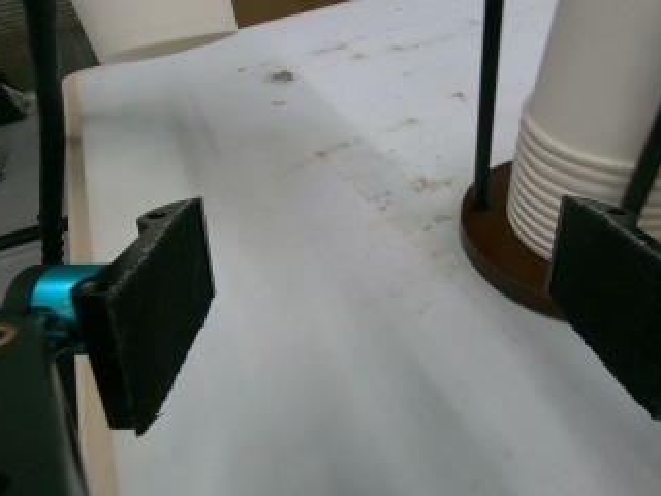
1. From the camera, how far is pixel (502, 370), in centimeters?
15.4
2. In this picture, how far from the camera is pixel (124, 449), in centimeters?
15.3
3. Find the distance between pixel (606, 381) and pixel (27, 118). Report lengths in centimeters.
263.8
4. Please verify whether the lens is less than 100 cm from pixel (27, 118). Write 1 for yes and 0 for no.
0
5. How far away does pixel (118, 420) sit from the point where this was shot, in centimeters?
7.4
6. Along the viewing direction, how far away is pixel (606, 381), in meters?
0.145
